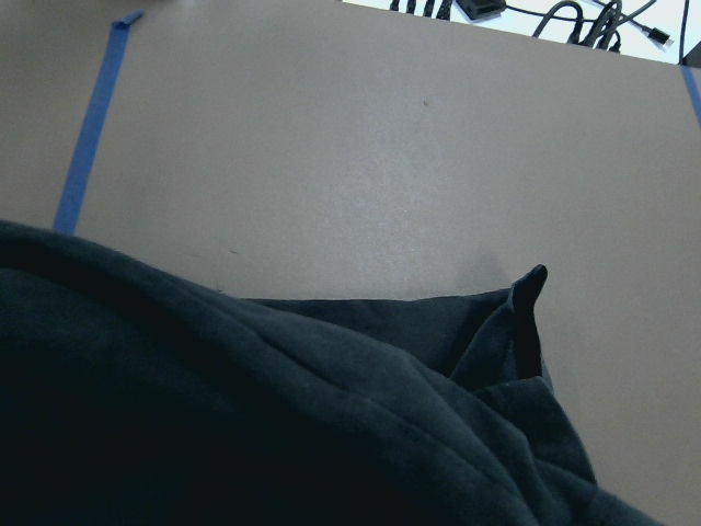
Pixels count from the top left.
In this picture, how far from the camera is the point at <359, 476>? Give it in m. About 0.174 m.
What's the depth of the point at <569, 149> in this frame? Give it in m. About 0.329 m.
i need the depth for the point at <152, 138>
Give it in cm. About 26.7 cm.
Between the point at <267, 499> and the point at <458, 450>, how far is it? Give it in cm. About 6.9 cm.
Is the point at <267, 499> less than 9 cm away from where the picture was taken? No.
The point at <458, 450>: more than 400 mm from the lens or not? No.
